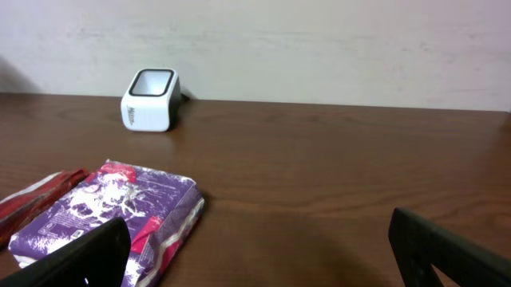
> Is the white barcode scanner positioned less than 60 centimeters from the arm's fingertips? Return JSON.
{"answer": true}
